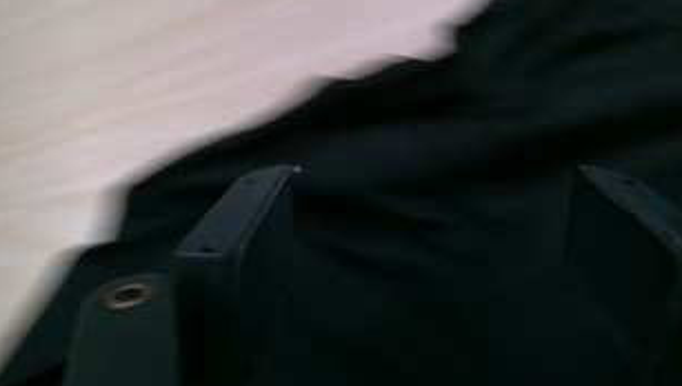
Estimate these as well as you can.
The distance between the camera and the surface at column 449, row 100 comes out to 0.165 m.
From where the picture was taken, the surface at column 207, row 251 is about 0.073 m away.
The estimated depth of the surface at column 218, row 227 from the camera is 0.079 m.
The surface at column 165, row 342 is at a depth of 0.058 m.
